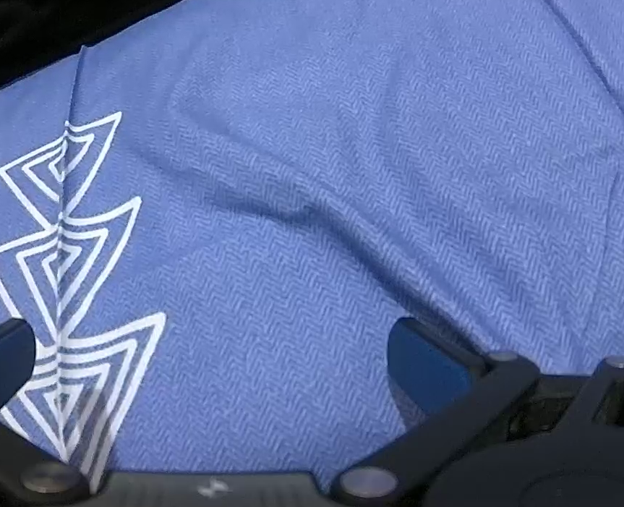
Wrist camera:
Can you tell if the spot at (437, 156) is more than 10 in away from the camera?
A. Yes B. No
B.
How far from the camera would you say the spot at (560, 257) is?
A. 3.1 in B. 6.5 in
B.
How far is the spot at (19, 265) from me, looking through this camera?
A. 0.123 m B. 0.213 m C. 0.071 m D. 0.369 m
B.
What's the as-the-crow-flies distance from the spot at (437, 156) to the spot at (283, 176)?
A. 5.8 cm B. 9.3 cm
A.
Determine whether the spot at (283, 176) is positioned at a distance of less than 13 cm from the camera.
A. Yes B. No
B.
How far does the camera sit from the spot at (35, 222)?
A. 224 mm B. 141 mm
A.
